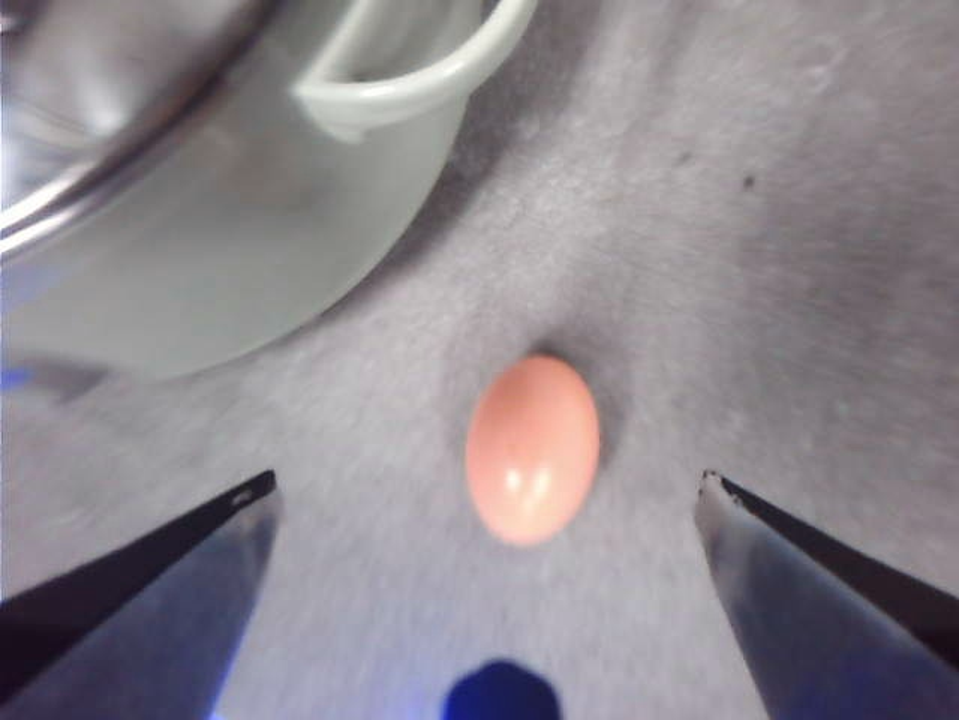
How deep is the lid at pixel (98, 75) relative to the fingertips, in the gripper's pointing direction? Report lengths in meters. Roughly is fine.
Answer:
Estimated 0.18 m.
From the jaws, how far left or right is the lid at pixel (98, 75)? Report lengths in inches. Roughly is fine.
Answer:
For the lid at pixel (98, 75): 6 in left.
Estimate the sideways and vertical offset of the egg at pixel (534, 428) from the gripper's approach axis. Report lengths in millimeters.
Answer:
You'd move 14 mm right and 25 mm down.
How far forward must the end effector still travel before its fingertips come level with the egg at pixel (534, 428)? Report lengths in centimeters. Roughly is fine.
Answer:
7 cm in the pointing direction.
